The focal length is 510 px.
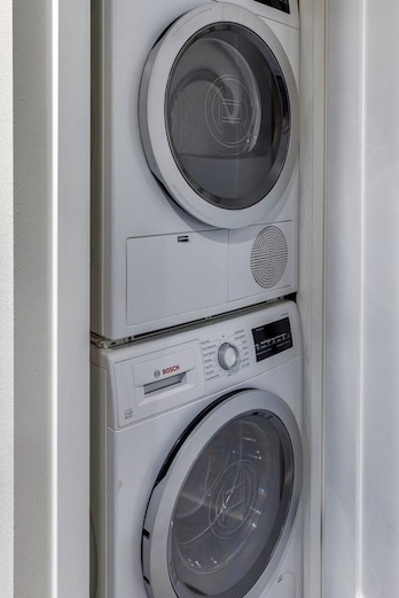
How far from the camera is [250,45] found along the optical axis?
1.15 m

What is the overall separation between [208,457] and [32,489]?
0.43 meters

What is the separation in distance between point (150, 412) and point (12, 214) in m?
0.49

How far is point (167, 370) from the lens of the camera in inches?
43.4

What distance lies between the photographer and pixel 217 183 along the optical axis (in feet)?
3.73

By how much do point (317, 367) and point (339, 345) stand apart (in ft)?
0.46

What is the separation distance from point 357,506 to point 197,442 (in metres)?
0.50

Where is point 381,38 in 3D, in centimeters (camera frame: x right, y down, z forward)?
(41, -59, 108)

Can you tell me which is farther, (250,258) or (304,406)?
(304,406)

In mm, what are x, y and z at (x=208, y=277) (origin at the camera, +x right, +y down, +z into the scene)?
(19, -54, 1177)

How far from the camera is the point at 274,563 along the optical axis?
1489mm

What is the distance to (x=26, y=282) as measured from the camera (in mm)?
841

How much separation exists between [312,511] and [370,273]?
739mm

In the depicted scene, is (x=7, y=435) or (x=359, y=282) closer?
(x=7, y=435)

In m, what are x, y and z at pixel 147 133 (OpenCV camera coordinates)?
(-0.10, -0.32, 0.96)

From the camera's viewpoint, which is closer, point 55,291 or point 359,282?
point 55,291

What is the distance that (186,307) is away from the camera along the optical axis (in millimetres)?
1143

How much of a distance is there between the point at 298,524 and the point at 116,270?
3.21 feet

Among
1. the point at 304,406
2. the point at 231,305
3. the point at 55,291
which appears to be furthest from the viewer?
the point at 304,406

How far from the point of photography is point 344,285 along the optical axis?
1.33 m

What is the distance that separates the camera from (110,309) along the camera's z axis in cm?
100

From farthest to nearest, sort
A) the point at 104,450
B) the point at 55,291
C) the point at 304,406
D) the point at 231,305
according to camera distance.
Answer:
the point at 304,406 > the point at 231,305 > the point at 104,450 > the point at 55,291

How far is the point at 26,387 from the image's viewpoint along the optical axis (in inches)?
34.8
